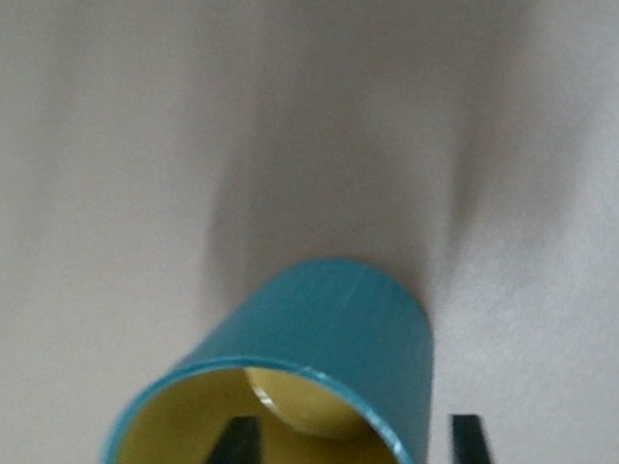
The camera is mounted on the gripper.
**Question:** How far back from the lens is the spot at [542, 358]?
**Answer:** 237 millimetres.

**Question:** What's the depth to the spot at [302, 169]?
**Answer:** 242 millimetres.

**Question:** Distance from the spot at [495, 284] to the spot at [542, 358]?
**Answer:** 34 millimetres.

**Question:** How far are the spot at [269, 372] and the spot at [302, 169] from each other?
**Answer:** 78 millimetres.

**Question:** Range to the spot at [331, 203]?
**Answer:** 243 millimetres.

